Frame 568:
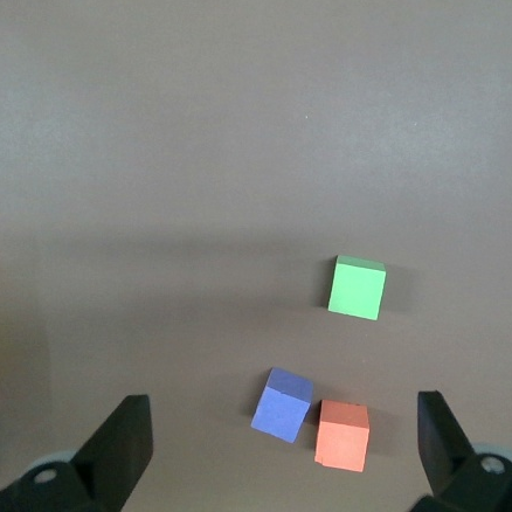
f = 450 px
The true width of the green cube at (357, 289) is 61mm.
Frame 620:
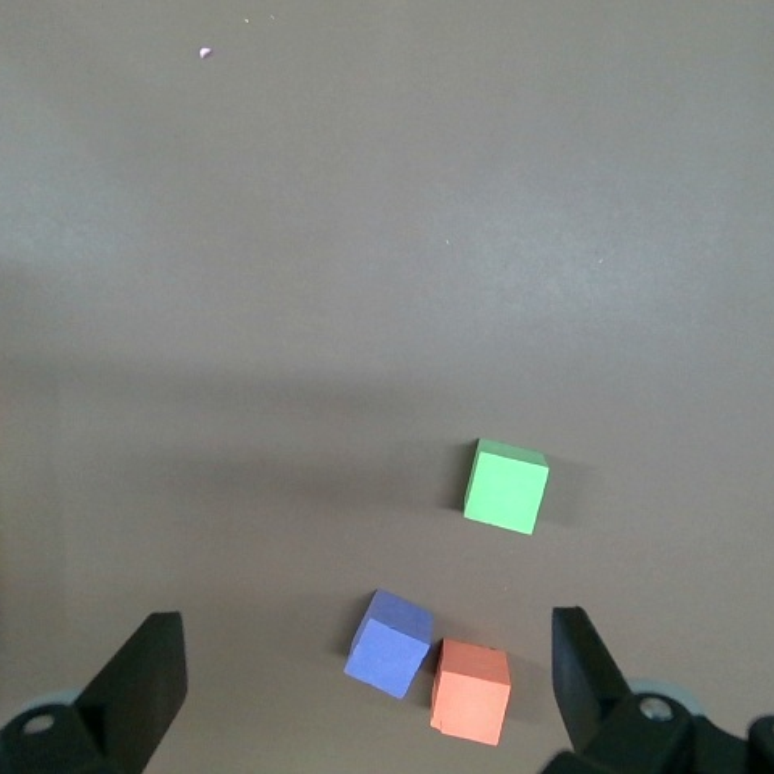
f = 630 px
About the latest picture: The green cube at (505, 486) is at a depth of 524mm.
